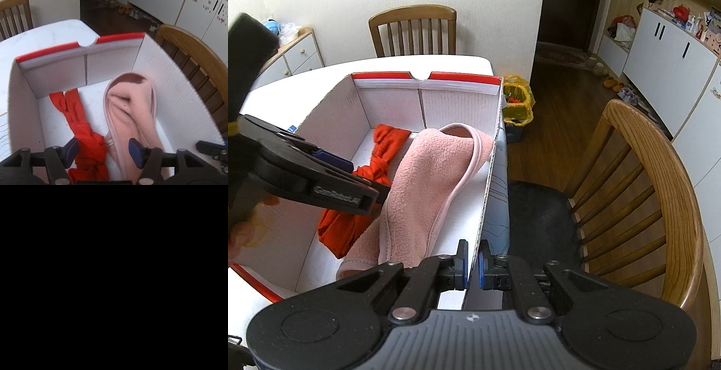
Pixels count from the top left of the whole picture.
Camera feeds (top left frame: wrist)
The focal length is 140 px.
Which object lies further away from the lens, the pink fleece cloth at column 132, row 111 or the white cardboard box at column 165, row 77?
the white cardboard box

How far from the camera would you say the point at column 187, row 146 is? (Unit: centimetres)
17.5 cm

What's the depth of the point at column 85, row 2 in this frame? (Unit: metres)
2.189 m

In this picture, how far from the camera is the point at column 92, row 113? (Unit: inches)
9.1 in

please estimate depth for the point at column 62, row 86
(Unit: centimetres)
23.2 cm

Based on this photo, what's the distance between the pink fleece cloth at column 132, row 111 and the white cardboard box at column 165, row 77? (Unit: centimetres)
7.4 cm

